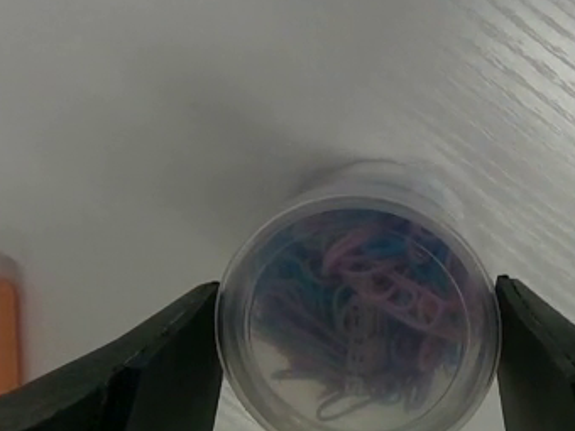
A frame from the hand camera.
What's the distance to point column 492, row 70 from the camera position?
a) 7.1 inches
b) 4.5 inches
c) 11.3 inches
a
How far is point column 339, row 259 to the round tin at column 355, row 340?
0.7 inches
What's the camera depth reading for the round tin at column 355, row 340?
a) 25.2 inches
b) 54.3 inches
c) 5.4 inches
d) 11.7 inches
c
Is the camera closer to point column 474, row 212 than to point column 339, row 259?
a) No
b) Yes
a
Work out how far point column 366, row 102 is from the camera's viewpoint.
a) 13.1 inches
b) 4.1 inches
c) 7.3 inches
c
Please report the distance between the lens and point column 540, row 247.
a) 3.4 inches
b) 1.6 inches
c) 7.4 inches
c
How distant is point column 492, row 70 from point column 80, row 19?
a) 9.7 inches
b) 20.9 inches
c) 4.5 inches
c
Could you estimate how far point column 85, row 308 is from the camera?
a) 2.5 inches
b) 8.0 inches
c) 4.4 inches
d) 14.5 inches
b
